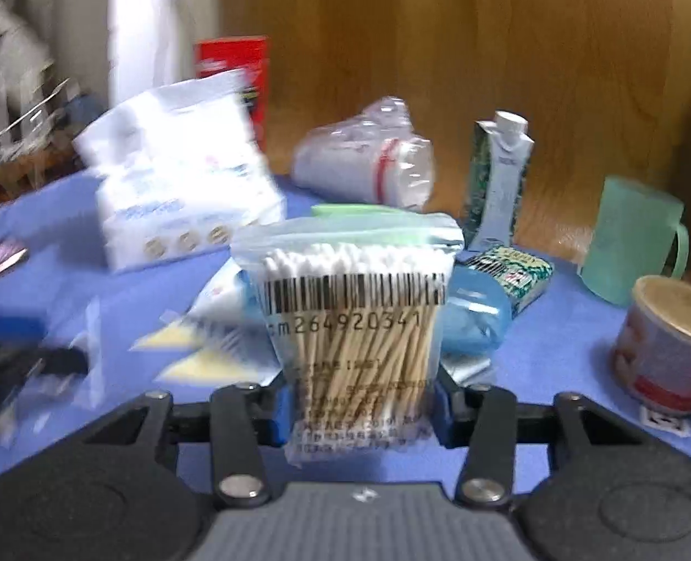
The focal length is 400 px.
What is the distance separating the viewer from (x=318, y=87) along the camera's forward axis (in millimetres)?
553

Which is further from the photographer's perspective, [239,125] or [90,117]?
[90,117]

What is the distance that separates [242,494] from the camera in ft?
0.19

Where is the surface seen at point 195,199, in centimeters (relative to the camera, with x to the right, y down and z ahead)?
(-12.7, -6.8, 32.5)

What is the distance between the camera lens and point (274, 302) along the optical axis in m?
0.11

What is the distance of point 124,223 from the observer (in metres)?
0.29

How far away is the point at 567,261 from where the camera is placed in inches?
14.96

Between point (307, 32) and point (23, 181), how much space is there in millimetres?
555

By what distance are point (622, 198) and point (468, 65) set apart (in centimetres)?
24.1

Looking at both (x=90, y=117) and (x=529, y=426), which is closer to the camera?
(x=529, y=426)

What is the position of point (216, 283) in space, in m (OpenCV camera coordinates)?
(-0.093, 0.002, 0.285)

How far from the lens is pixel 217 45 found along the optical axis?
437 mm

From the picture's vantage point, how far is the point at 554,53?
1.143ft

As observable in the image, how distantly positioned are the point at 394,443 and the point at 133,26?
82.4 cm

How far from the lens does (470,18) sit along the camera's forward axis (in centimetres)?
38.6

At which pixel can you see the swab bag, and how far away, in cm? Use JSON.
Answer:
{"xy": [356, 326], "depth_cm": 11.2}

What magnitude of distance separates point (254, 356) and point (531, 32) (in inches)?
16.54

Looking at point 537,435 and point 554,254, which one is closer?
point 537,435
